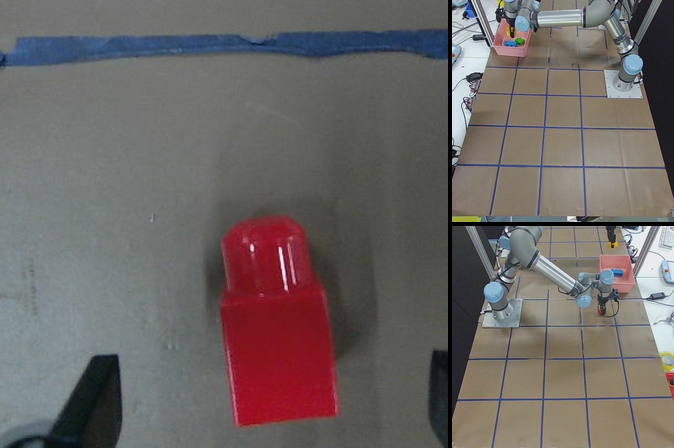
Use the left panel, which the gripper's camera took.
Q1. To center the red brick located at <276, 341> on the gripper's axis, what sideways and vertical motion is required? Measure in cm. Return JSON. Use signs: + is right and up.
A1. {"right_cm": 0.0, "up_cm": 1.1}

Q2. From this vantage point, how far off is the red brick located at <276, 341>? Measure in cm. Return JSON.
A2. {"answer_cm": 15.2}

